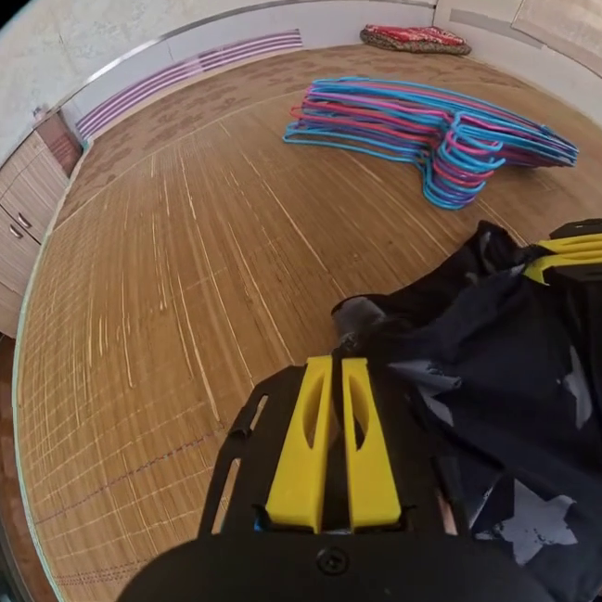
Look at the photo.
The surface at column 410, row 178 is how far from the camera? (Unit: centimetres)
35.1
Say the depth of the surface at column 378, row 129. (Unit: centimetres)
35.7
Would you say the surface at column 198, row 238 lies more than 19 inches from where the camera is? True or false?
false
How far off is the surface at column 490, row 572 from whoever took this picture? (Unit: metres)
0.024
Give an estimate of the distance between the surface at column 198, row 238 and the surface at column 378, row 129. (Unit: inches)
12.2
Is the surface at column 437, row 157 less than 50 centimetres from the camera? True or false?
true
